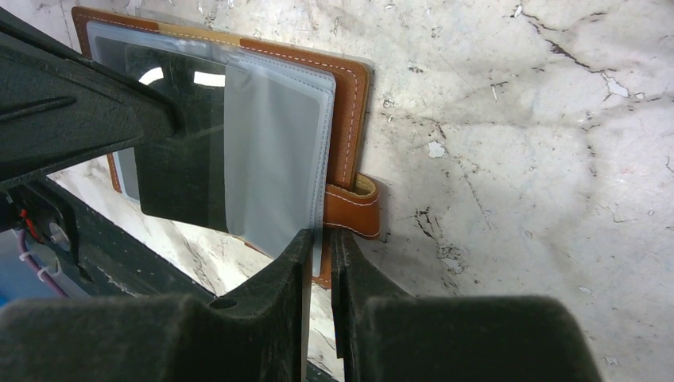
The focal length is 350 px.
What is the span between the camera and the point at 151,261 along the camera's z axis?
10.17 inches

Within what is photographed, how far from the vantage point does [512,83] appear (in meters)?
0.10

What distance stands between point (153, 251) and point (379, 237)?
19.0 cm

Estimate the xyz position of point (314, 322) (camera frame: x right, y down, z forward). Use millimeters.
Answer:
(-14, 71, 188)

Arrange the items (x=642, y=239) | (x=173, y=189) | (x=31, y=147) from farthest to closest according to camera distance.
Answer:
1. (x=173, y=189)
2. (x=31, y=147)
3. (x=642, y=239)

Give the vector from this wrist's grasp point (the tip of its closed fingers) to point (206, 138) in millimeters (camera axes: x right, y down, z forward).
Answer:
(-54, -43, 8)

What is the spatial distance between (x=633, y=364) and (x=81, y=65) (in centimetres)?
22.6

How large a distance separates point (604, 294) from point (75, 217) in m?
0.37

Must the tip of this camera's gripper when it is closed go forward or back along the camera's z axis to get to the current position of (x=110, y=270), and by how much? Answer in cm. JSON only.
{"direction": "forward", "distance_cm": 15.4}

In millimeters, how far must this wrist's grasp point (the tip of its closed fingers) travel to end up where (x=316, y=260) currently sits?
13

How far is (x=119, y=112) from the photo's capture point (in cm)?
14.0

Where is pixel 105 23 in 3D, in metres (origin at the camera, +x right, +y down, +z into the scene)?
(-0.109, -0.079, 0.159)

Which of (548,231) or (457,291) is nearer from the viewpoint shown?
(548,231)

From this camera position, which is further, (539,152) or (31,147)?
(31,147)

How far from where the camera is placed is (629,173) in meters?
0.09

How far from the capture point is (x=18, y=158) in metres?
0.13

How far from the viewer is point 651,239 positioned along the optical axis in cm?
9.7

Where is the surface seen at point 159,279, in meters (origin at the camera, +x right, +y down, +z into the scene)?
(-0.139, 0.066, 0.264)

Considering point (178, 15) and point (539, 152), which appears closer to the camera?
point (539, 152)

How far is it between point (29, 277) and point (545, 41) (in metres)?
0.60

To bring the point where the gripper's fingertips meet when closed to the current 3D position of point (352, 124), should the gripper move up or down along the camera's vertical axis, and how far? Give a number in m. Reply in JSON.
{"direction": "up", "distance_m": 0.043}

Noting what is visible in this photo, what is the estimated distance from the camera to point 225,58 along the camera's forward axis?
138 mm

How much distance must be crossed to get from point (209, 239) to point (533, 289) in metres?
0.17

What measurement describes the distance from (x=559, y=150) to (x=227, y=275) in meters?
0.19

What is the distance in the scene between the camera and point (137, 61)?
154mm

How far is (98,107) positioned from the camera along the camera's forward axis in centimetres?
13.6

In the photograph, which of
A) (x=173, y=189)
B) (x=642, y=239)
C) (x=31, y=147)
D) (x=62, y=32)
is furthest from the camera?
(x=62, y=32)
